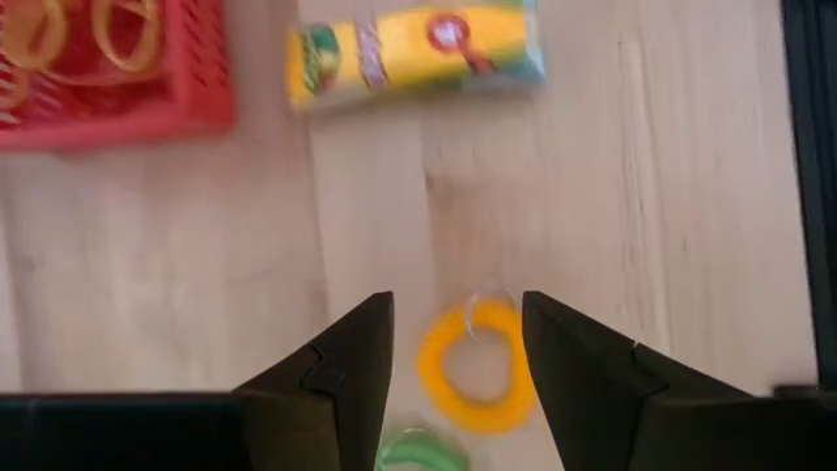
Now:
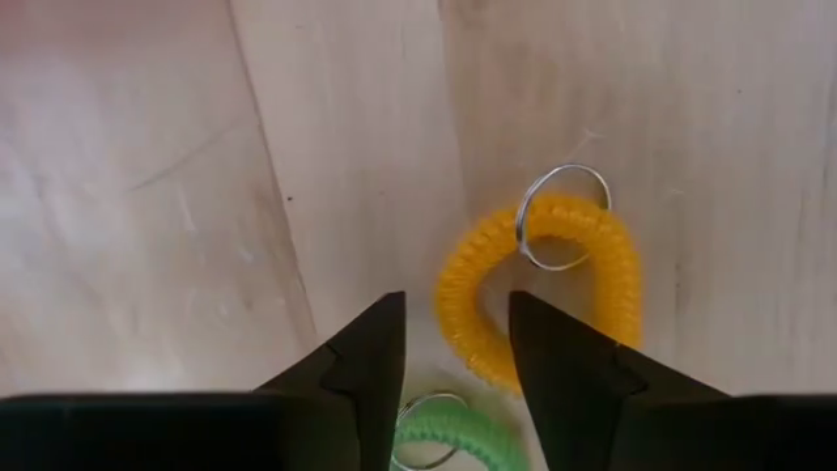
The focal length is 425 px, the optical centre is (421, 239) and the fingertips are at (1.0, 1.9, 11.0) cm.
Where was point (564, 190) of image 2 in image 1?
[493, 298]
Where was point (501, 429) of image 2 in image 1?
[456, 458]
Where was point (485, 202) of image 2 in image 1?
[449, 303]
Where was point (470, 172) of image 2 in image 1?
[440, 286]
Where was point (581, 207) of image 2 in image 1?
[501, 308]
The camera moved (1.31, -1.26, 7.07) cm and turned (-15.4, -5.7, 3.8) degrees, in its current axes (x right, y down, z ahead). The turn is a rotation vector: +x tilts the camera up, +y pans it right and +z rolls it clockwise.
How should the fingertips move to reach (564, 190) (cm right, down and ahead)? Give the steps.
In image 1: (493, 298)
Lens distortion: small
With the camera's turn undone = (493, 298) rotated by (15.4, 5.7, -3.8) degrees = (538, 177)
Disparity in x = 538 − 564 = -26 px
Pixels from centre = 538 − 421 = 117 px
Depth = (focal length × move right − pixels from centre × move ahead) ÷ disparity = (425 × 1.31 − 117 × 7.07) ÷ (-26) = (556.75 − 827.19) ÷ (-26) = -270.44 ÷ (-26) = 10.4 cm
Right of the camera = (x − centre x) × depth ÷ focal length = (564 − 421) × 10.4 ÷ 425 = 3.5 cm
Down from the camera = (y − centre y) × depth ÷ focal length = (190 − 239) × 10.4 ÷ 425 = -1.2 cm
Offset = (right, down, depth) − fingertips = (3.5, -1.2, 10.4) − (1.0, 1.9, 11.0) = (2.5, -3.1, -0.6) cm
Between the fingers? no
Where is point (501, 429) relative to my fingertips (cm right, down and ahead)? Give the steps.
In image 1: (456, 458)
Lens distortion: small
With the camera's turn undone = (456, 458) rotated by (15.4, 5.7, -3.8) degrees = (504, 326)
Disparity in y = 326 − 429 = -103 px
Pixels from centre = 326 − 239 = 87 px
Depth = (focal length × move down − pixels from centre × move ahead) ÷ disparity = (425 × (-1.26) − 87 × 7.07) ÷ (-103) = (-535.5 − 615.09) ÷ (-103) = -1150.59 ÷ (-103) = 11.2 cm
Right of the camera = (x − centre x) × depth ÷ focal length = (501 − 421) × 11.2 ÷ 425 = 2.1 cm
Down from the camera = (y − centre y) × depth ÷ focal length = (429 − 239) × 11.2 ÷ 425 = 5.0 cm
Offset = (right, down, depth) − fingertips = (2.1, 5.0, 11.2) − (1.0, 1.9, 11.0) = (1.1, 3.1, 0.2) cm
Between the fingers? no
